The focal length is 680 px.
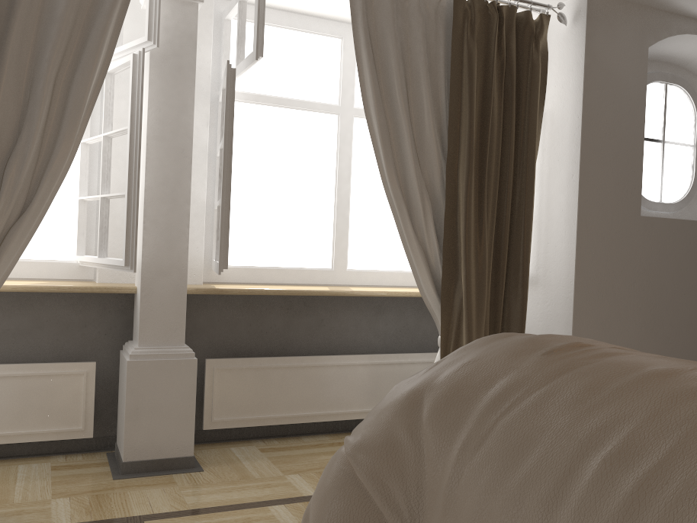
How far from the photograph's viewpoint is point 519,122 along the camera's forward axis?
3239 mm

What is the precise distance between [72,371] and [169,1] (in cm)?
171

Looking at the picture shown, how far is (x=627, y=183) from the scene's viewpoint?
11.1 ft

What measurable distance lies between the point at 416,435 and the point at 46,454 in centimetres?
282

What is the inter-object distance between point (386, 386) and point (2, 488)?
6.26ft

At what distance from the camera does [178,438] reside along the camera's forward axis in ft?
9.83

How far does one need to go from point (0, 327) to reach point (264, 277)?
1.29 metres

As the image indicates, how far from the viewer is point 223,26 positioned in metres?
3.51

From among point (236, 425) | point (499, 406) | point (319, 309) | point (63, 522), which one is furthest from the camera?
point (319, 309)

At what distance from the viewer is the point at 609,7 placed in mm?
3290

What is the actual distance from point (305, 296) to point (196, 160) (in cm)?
91

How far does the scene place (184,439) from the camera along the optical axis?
9.87 ft

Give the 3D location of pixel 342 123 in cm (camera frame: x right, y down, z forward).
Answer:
(-4, -78, 383)

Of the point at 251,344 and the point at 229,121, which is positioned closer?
the point at 229,121

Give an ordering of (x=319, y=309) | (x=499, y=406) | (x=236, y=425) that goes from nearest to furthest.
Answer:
(x=499, y=406), (x=236, y=425), (x=319, y=309)

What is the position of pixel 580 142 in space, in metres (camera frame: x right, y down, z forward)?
(1.12, -0.58, 3.25)

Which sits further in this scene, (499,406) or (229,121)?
(229,121)

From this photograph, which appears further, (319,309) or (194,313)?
(319,309)

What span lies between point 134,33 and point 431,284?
1.86 meters

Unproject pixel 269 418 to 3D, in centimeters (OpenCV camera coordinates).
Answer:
(-40, 80, 348)

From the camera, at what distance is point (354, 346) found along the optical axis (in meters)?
3.79

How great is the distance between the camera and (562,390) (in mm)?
733

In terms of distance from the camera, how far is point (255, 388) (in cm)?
345
